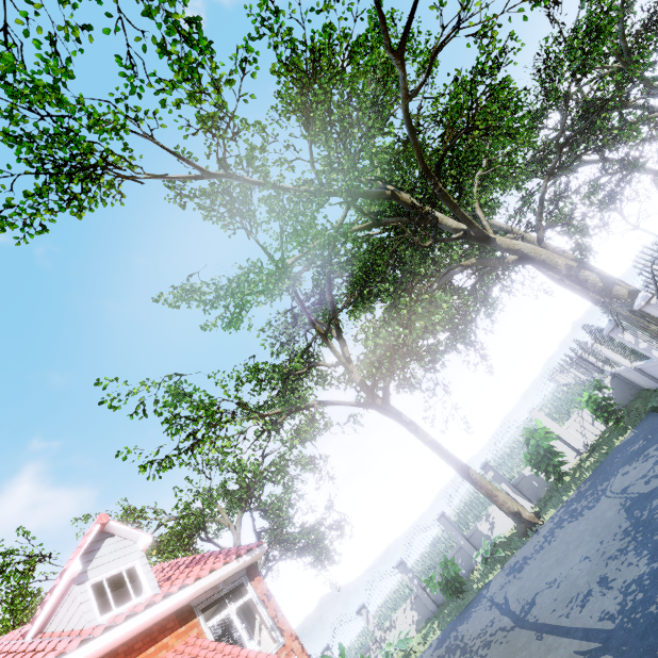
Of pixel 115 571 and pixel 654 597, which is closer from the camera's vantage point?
pixel 654 597

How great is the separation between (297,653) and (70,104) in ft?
57.0

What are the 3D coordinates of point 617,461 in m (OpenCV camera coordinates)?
(8.83, 4.04, 10.34)

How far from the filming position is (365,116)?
14.6 meters

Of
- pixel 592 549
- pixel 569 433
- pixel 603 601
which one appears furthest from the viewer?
pixel 569 433

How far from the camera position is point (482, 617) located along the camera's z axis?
34.6ft

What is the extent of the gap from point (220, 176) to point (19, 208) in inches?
219

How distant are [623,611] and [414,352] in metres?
8.94

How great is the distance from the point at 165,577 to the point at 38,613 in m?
3.34

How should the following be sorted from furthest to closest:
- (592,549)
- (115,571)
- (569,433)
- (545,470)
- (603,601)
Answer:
(569,433) → (545,470) → (115,571) → (592,549) → (603,601)

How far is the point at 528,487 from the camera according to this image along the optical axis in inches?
576

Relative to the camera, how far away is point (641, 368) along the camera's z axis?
417 inches

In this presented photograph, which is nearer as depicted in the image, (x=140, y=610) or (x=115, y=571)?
(x=140, y=610)

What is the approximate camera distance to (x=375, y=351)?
12165 millimetres

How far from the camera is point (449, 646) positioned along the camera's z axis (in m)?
11.1

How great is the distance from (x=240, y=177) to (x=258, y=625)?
15646mm

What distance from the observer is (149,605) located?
9.73 meters

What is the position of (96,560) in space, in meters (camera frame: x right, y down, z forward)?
(-6.65, 6.61, 9.90)

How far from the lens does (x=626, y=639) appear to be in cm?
487

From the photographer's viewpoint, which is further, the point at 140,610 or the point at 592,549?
the point at 140,610

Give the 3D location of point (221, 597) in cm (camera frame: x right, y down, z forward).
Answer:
(-345, 868, 1115)

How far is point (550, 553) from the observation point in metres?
9.58

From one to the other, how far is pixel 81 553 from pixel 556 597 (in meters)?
12.0
